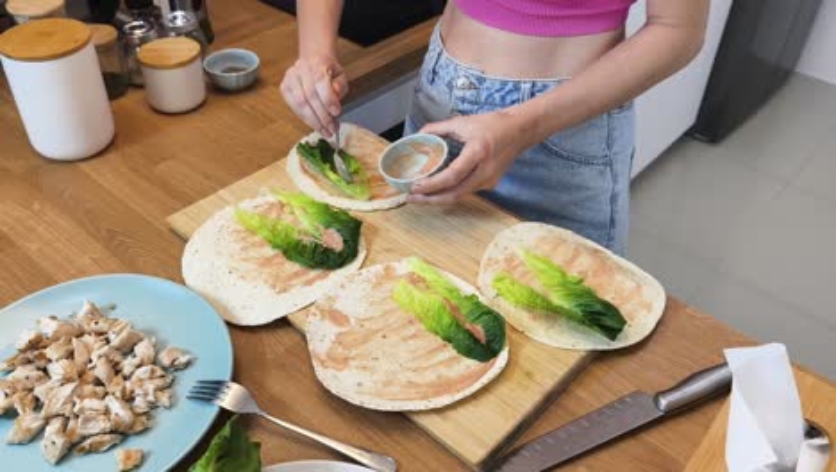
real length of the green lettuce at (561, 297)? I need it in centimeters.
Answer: 14.0cm
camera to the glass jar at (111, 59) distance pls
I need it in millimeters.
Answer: 1529mm
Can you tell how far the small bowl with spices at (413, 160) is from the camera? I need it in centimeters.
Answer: 130.6cm
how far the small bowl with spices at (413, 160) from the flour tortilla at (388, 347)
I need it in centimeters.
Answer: 24.9cm
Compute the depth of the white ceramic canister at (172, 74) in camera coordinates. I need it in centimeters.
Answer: 146.7cm
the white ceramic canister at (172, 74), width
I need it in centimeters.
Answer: 9.8cm
